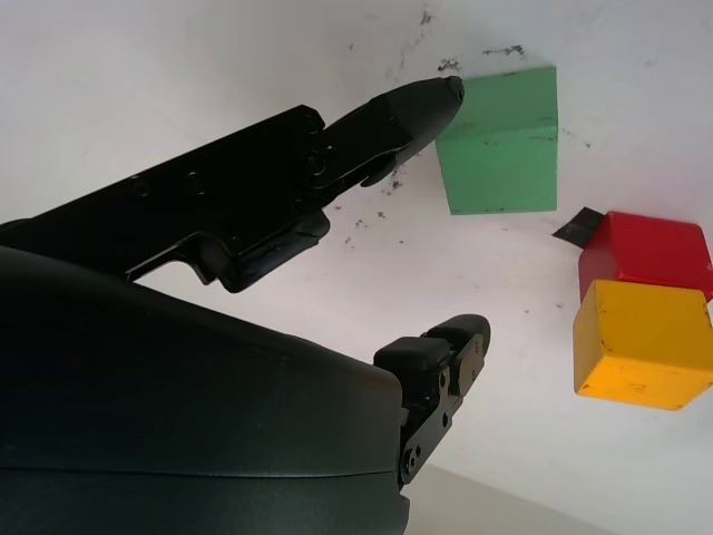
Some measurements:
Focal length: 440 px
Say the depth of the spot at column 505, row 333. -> 0.373 metres, roughly.
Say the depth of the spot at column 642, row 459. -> 0.504 metres, roughly.
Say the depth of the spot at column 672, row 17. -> 0.169 metres, roughly.
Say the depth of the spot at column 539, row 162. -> 0.178 metres, roughly.
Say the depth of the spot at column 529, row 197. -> 0.193 metres, roughly.
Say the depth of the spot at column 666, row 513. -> 0.626 metres, roughly.
